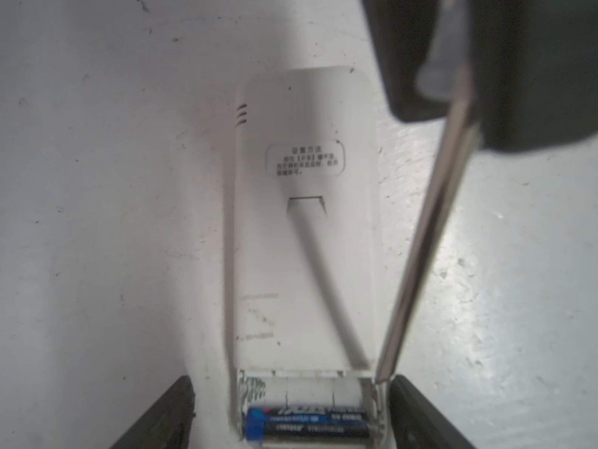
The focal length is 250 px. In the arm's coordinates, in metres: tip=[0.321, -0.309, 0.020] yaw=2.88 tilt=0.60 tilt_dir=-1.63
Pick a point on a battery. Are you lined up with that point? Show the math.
Battery: at (309, 424)
Going straight down, the gripper lands at: (286, 388)
Offset right in the picture ~ 0.009 m
Offset up in the picture ~ -0.011 m
Picture right, in the arm's axes = (cos(yaw), sin(yaw)) = (cos(2.88), sin(2.88)) = (-0.966, 0.259)
Picture up, in the arm's axes = (-sin(yaw), cos(yaw)) = (-0.259, -0.966)
Move = offset right * picture right + offset up * picture up = 0.009 * (-0.966, 0.259) + (-0.011) * (-0.259, -0.966) = (-0.006, 0.013) m
New position = tip + move = (0.321, -0.309) + (-0.006, 0.013) = (0.315, -0.296) m
Length of the move = sqrt((-0.006)**2 + 0.013**2) = 0.014 m
Lined up (within 0.02 m)? 0.014 < 0.02, so yes
